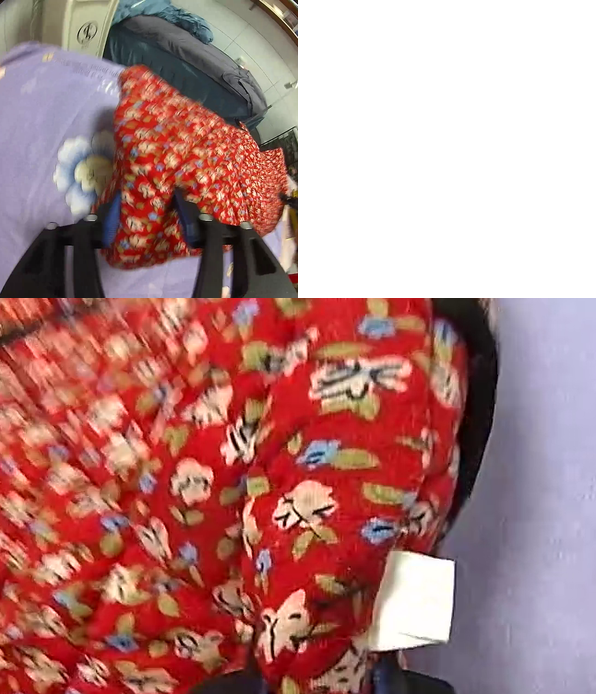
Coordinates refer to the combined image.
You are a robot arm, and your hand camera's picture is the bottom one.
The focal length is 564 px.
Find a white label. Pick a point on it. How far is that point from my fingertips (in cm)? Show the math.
Where the fingertips would meet: pixel (323, 651), depth ~ 12.9 cm
White label: pixel (419, 603), depth ~ 10.4 cm
Forward = object depth - fingertip depth = 10.4 - 12.9 = -2.5 cm
Right of the fingertips ~ 1.8 cm
Down from the fingertips ~ -1.6 cm
Total distance = sqrt(forward**2 + right**2 + down**2) = sqrt((-2.5)**2 + 1.8**2 + (-1.6)**2) = 3.5 cm
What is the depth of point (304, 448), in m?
0.111
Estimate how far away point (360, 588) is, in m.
0.101
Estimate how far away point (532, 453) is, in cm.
21.8
